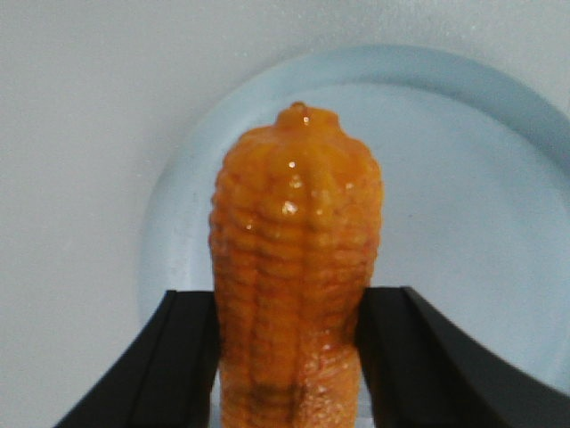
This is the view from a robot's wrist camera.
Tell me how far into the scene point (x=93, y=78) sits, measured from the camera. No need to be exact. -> approx. 19 centimetres
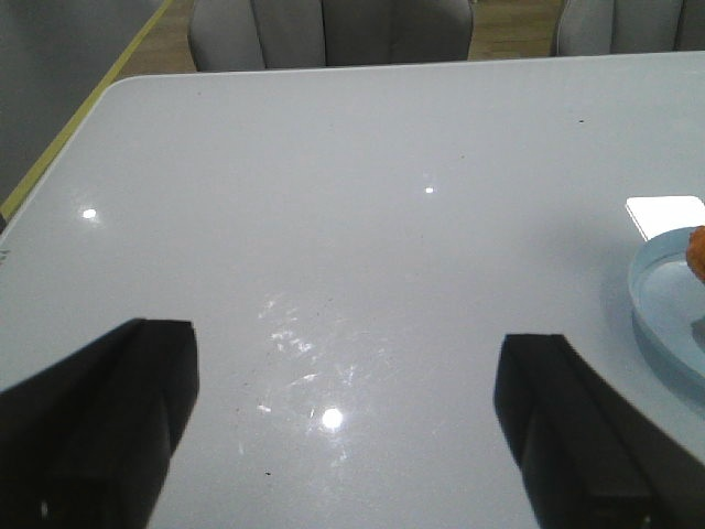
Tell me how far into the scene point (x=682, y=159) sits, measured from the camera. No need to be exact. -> approx. 59 centimetres
